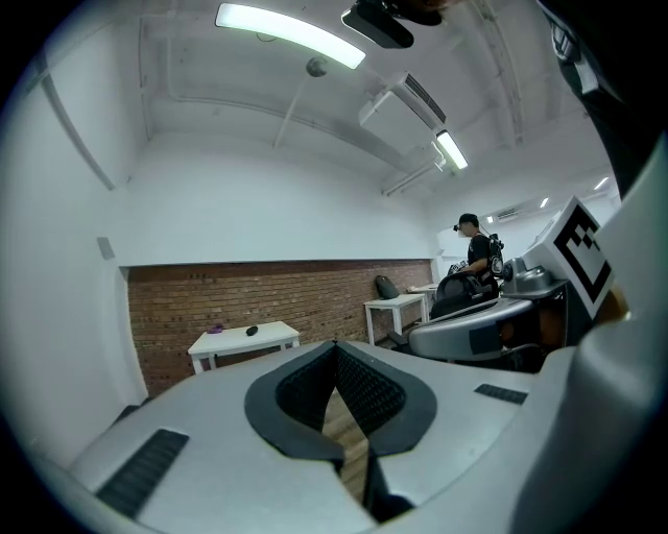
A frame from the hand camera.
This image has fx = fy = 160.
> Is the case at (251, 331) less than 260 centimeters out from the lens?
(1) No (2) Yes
(2) Yes
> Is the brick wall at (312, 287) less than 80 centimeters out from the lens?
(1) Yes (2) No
(2) No
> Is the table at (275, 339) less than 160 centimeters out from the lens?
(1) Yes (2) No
(1) Yes
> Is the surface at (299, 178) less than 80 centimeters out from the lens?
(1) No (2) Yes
(1) No
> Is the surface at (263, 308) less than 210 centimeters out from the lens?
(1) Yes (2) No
(1) Yes
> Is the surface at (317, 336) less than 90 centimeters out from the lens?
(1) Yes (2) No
(2) No
